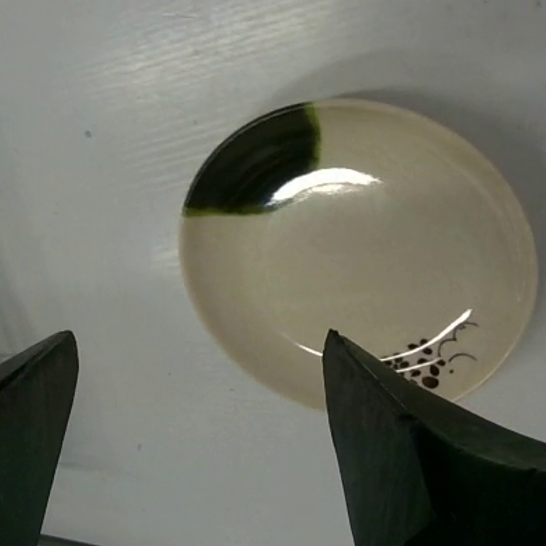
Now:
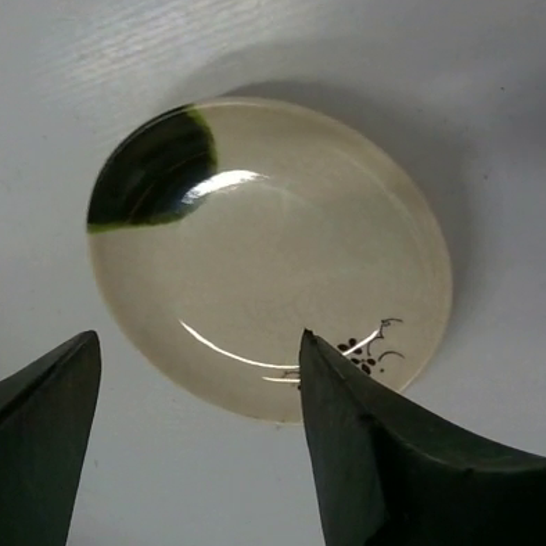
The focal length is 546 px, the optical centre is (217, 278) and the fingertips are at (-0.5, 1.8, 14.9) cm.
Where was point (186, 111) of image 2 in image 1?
[303, 108]
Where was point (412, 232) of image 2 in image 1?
[500, 238]
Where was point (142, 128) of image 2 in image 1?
[256, 121]
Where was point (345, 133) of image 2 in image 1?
[455, 139]
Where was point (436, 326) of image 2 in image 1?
[512, 332]
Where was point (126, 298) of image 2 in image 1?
[208, 284]
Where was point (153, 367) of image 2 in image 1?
[220, 355]
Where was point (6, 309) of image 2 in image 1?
[76, 288]
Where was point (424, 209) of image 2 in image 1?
[518, 216]
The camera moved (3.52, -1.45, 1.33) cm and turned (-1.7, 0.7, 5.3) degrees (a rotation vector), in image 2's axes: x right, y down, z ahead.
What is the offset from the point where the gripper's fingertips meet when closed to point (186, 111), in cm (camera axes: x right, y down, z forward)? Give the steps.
Same point in image 1: (303, 108)
Lens distortion: small
Corrected for the turn = (303, 108) rotated by (1.7, -0.7, -5.3) degrees = (280, 83)
Shift in x = 280 - 186 = 94 px
Pixels from centre = 280 - 217 = 63 px
Depth = (focal length * move right - pixels from centre * move ahead) / shift = (546 * 3.52 - 63 * 1.33) / 94 = (1921.92 - 83.79) / 94 = 1838.13 / 94 = 19.6 cm
Right of the camera = (x - centre x) * depth / focal length = (186 - 217) * 19.6 / 546 = -1.1 cm
Down from the camera = (y - centre y) * depth / focal length = (111 - 278) * 19.6 / 546 = -6.0 cm
From the fingertips = (right, down, depth) - fingertips = (-1.1, -6.0, 19.6) - (-0.5, 1.8, 14.9) = (-0.6, -7.8, 4.7) cm
Between the fingers? no
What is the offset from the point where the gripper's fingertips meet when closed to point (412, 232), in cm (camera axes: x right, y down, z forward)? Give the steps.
Same point in image 1: (500, 238)
Lens distortion: small
Corrected for the turn = (500, 238) rotated by (1.7, -0.7, -5.3) degrees = (487, 196)
Shift in x = 487 - 412 = 75 px
Pixels from centre = 487 - 217 = 270 px
Depth = (focal length * move right - pixels from centre * move ahead) / shift = (546 * 3.52 - 270 * 1.33) / 75 = (1921.92 - 359.1) / 75 = 1562.82 / 75 = 20.8 cm
Right of the camera = (x - centre x) * depth / focal length = (412 - 217) * 20.8 / 546 = 7.4 cm
Down from the camera = (y - centre y) * depth / focal length = (232 - 278) * 20.8 / 546 = -1.8 cm
From the fingertips = (right, down, depth) - fingertips = (7.4, -1.8, 20.8) - (-0.5, 1.8, 14.9) = (7.9, -3.6, 5.9) cm
Between the fingers? no
